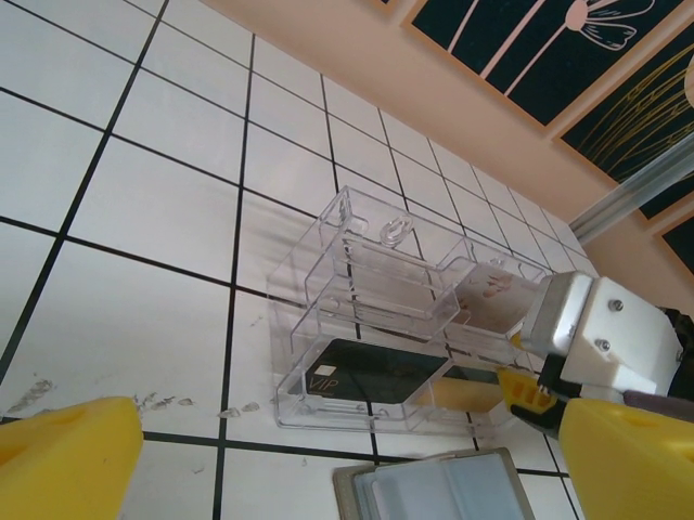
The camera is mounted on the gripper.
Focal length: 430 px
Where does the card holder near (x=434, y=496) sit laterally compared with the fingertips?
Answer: Right by 0.052 m.
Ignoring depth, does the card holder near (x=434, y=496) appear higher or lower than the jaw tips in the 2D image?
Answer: Lower.
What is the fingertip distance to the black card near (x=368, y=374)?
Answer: 0.169 m.
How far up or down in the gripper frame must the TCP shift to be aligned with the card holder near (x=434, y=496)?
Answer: Down by 0.171 m.
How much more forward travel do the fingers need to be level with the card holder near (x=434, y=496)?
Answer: 0.100 m.
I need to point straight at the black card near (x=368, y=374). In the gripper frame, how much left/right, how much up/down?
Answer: Right by 0.012 m, down by 0.104 m.
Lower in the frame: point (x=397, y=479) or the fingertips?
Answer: Point (x=397, y=479).
